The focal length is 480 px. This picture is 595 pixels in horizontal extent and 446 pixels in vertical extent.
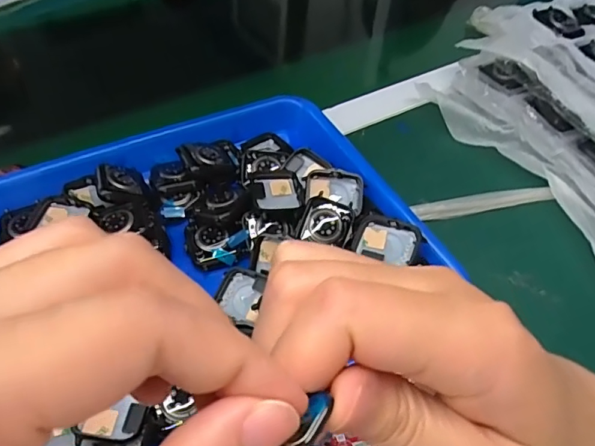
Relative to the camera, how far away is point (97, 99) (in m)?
2.148

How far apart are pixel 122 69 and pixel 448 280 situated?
2.320m

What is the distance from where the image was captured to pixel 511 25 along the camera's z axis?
0.457 m

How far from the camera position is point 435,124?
470 millimetres

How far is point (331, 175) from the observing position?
36.5 cm

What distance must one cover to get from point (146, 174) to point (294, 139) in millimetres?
134

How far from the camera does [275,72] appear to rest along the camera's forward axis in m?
2.071

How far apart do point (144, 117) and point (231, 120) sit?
2043 mm

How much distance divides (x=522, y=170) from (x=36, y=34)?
6.790ft

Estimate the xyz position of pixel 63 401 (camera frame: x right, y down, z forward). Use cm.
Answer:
(-3.3, 2.5, 6.6)

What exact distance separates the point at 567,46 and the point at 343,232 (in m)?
0.272

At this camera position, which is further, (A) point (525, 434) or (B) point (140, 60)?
(B) point (140, 60)

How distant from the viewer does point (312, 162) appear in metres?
0.382

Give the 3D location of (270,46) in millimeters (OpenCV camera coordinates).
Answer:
(-118, -763, 2078)

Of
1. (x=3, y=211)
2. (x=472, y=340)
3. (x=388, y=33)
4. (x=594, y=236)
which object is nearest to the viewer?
(x=472, y=340)

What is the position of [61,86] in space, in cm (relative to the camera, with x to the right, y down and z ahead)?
(-102.1, -59.2, 203.5)

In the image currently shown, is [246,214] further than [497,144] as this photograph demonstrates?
No

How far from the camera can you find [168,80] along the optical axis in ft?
7.465

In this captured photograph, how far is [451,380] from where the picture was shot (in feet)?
0.373

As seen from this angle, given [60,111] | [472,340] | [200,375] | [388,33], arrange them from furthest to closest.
[60,111]
[388,33]
[472,340]
[200,375]

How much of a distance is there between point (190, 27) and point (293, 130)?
203.1cm

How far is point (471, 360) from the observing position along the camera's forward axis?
0.114 meters

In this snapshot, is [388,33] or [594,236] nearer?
[594,236]
